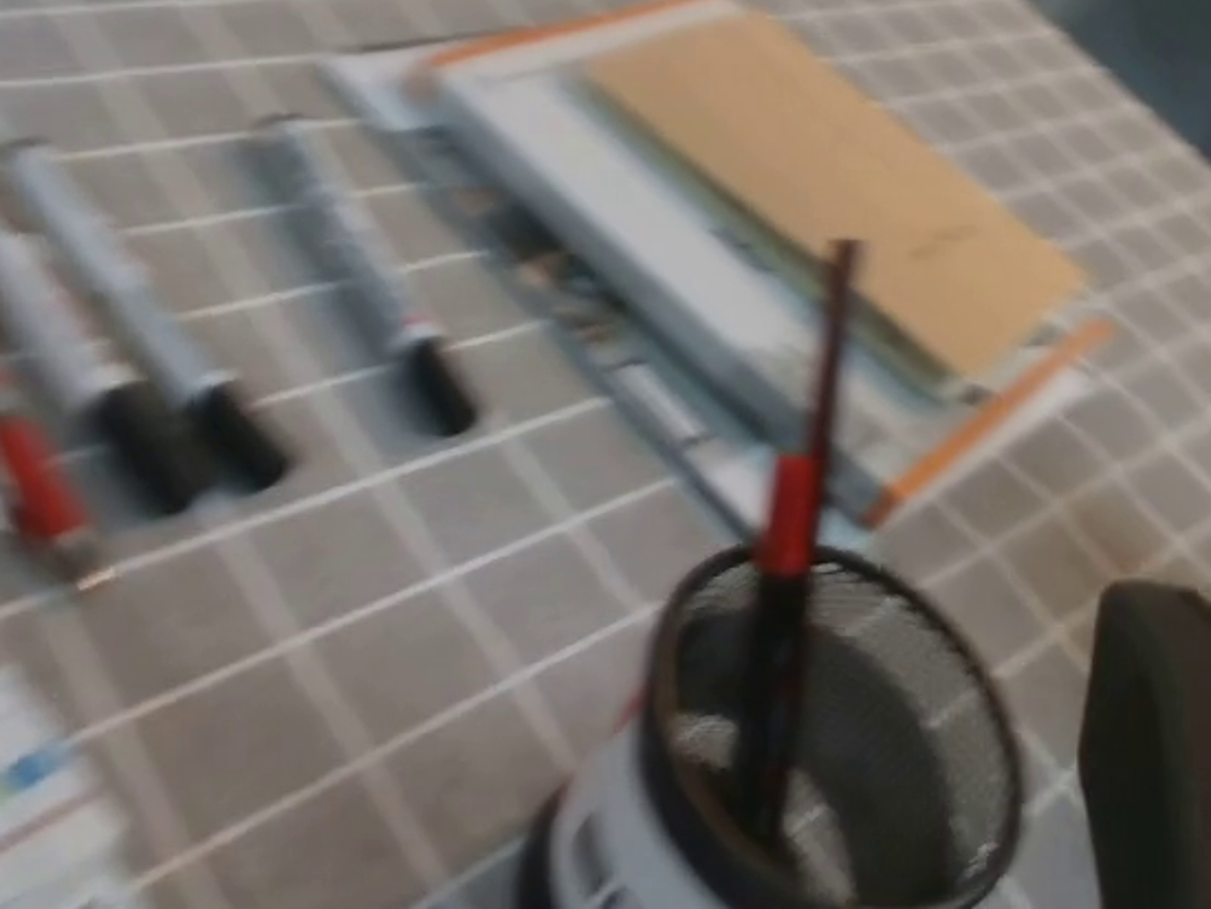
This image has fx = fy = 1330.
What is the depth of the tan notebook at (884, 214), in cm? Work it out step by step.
True span ≈ 20.0 cm
Endpoints: (662, 35), (1029, 331)
Span in the image = sqrt((1029 - 662)^2 + (331 - 35)^2) = 471 px
Depth = focal length * true span / span in the image = 1330 * 20.0 / 471 = 56.5 cm
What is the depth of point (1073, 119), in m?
0.760
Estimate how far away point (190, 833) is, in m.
0.309
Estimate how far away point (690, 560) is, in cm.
42.4
